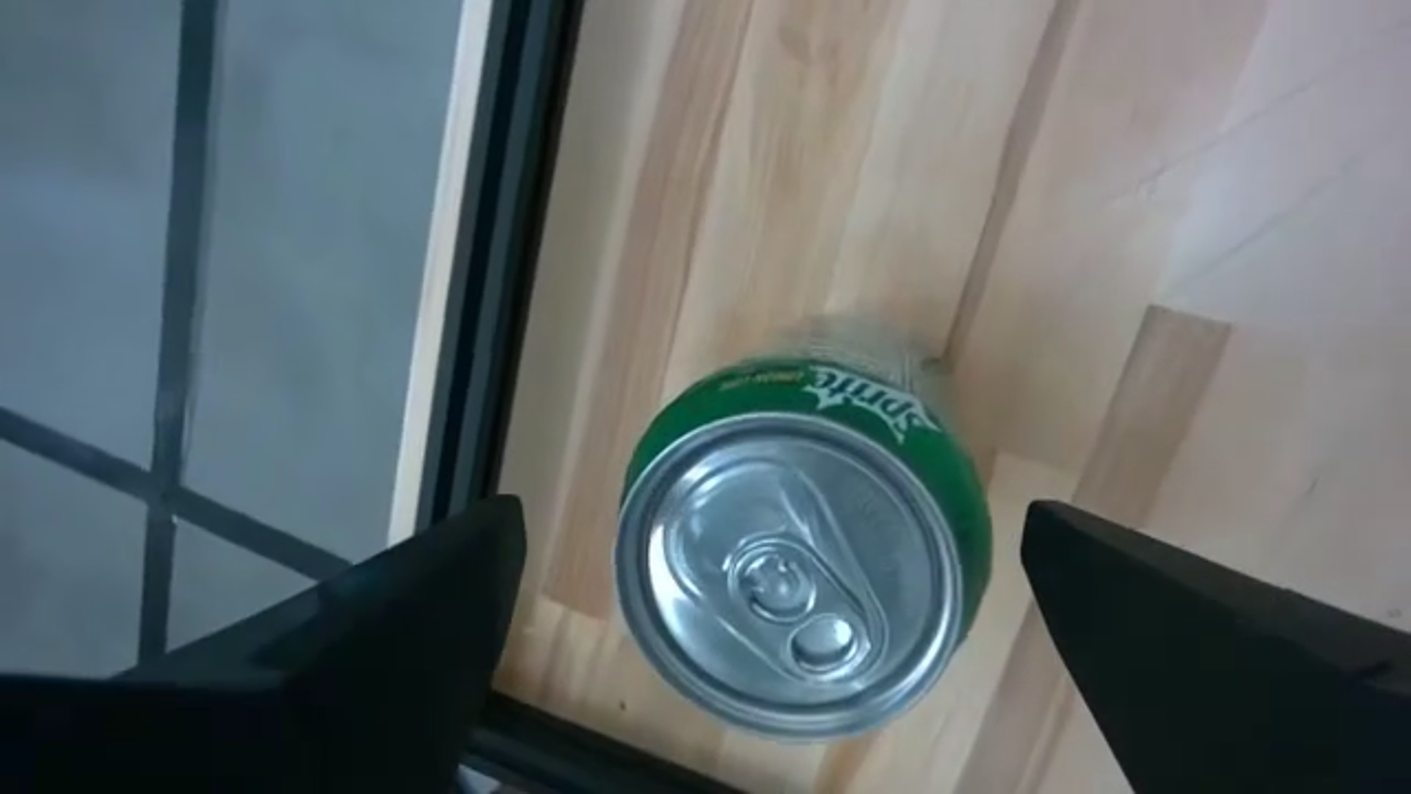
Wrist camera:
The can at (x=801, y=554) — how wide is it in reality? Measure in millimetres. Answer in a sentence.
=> To grasp the can at (x=801, y=554), the gripper must open about 59 millimetres.
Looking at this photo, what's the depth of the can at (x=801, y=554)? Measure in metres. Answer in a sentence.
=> In camera coordinates, the can at (x=801, y=554) has a depth of 0.105 metres.
